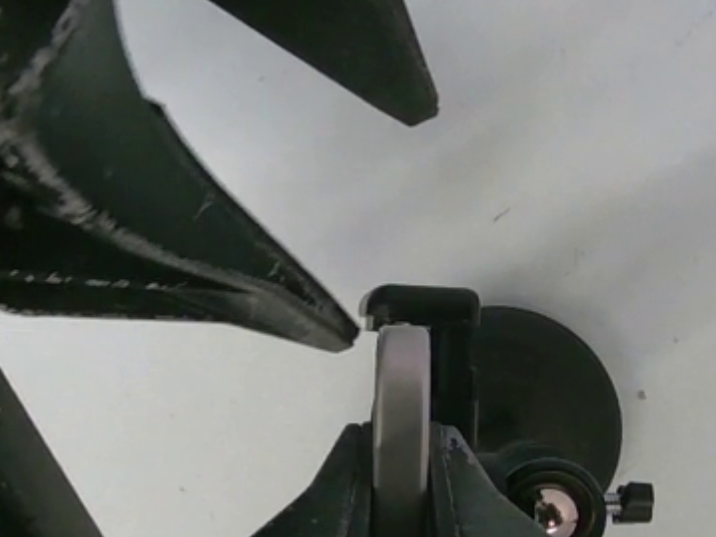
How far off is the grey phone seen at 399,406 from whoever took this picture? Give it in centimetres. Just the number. 11.3
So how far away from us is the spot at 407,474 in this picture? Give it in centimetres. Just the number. 10.8
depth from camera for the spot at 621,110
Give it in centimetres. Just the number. 36.1
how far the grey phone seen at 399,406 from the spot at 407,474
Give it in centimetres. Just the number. 1.0
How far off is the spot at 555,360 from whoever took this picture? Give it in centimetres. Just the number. 33.9
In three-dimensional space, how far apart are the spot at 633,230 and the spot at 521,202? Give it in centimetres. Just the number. 5.3
